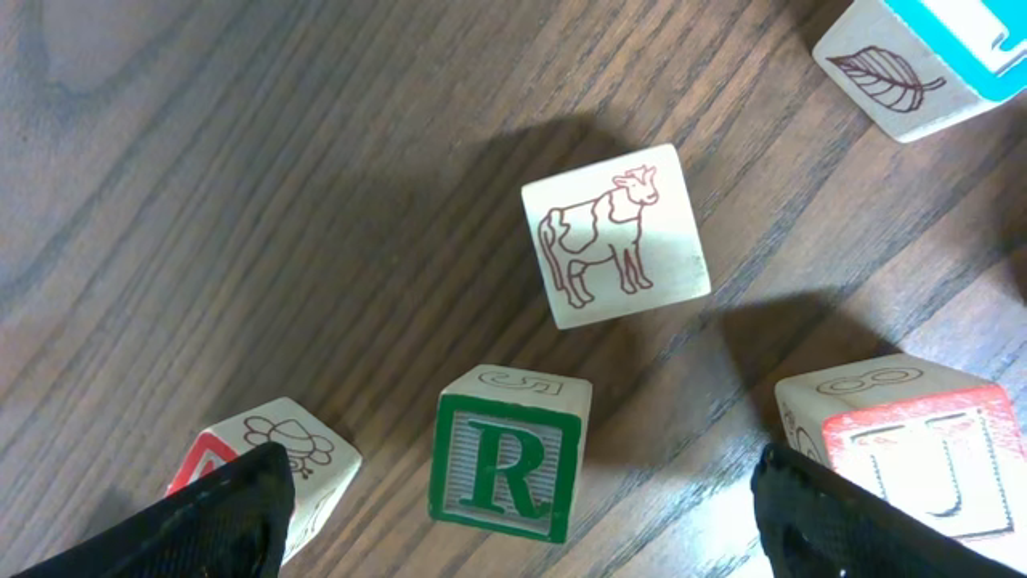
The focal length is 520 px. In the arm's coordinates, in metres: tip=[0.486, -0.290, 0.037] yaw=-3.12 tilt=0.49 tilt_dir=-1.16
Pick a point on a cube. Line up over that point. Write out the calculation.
Cube: pixel (511, 426)
Where the gripper would land: (521, 459)
Gap right in the image ~ -0.002 m
Gap up in the image ~ 0.007 m
Image right, in the arm's axes = (cos(yaw), sin(yaw)) = (cos(-3.12), sin(-3.12)) = (-1.000, -0.022)
Image up, in the arm's axes = (-sin(yaw), cos(yaw)) = (0.022, -1.000)
Move = gap right * image right + gap up * image up = -0.002 * (-1.000, -0.022) + 0.007 * (0.022, -1.000) = (0.002, -0.007) m
New position = tip + move = (0.486, -0.290) + (0.002, -0.007) = (0.488, -0.297) m
Length of the move = sqrt(0.002**2 + (-0.007)**2) = 0.007 m
Lined up already (within 0.02 m)? 0.007 < 0.02, so yes
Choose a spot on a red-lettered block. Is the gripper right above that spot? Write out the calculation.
Red-lettered block: pixel (904, 423)
Where the gripper would land: (521, 459)
Gap right in the image ~ 0.068 m
Gap up in the image ~ 0.012 m
Image right, in the arm's axes = (cos(yaw), sin(yaw)) = (cos(-3.12), sin(-3.12)) = (-1.000, -0.022)
Image up, in the arm's axes = (-sin(yaw), cos(yaw)) = (0.022, -1.000)
Move = gap right * image right + gap up * image up = 0.068 * (-1.000, -0.022) + 0.012 * (0.022, -1.000) = (-0.068, -0.013) m
New position = tip + move = (0.486, -0.290) + (-0.068, -0.013) = (0.418, -0.303) m
Length of the move = sqrt((-0.068)**2 + (-0.013)**2) = 0.069 m
Lined up (within 0.02 m)? 0.069 >= 0.02, so no
